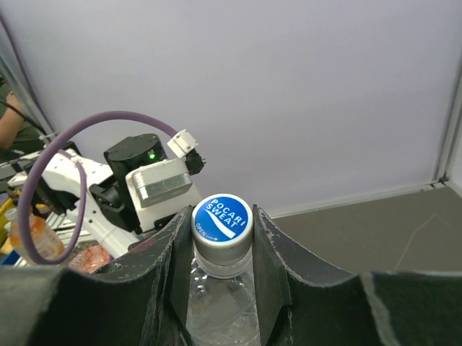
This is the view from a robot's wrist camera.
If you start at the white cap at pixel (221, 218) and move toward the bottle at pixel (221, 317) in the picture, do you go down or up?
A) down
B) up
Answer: A
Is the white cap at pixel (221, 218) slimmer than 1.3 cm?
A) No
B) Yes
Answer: A
